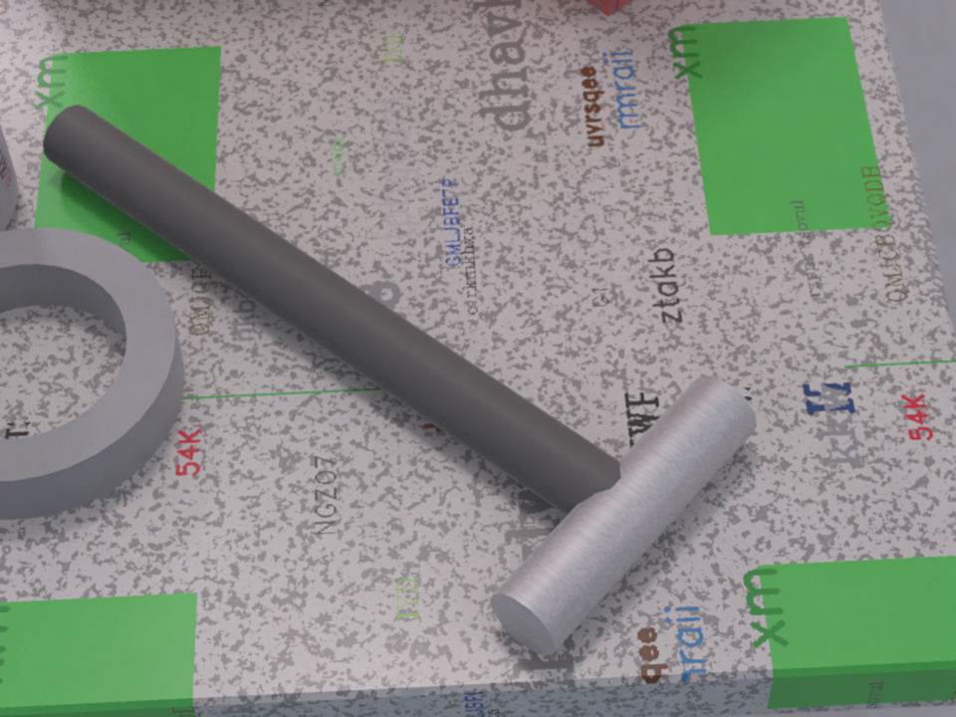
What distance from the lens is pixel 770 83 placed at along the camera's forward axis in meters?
0.812

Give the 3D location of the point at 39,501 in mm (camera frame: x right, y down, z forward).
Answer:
(-148, 48, 692)

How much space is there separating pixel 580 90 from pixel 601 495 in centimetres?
20.8

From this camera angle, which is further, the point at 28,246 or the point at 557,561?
the point at 28,246

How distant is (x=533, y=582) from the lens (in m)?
0.650

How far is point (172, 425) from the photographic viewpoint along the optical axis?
2.365 feet

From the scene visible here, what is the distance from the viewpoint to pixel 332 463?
71.0cm

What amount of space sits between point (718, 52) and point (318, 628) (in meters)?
0.300

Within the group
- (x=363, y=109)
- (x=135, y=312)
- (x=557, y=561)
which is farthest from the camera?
(x=363, y=109)

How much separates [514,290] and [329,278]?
7.1cm

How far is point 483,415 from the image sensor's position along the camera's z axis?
2.268 feet

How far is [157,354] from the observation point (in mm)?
710

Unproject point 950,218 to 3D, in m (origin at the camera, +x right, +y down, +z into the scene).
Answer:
(0.441, -0.130, 1.911)

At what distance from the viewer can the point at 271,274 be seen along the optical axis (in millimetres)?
730

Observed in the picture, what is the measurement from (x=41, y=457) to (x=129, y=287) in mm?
76

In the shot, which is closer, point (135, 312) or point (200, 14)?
point (135, 312)

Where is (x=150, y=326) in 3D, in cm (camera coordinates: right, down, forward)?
(-11.4, -1.1, 71.7)

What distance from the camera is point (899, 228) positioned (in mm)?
767

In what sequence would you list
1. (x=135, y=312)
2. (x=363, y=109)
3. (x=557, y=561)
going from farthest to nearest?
(x=363, y=109), (x=135, y=312), (x=557, y=561)

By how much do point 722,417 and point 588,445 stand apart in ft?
0.152

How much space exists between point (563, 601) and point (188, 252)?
204mm

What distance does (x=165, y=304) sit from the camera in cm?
72.2
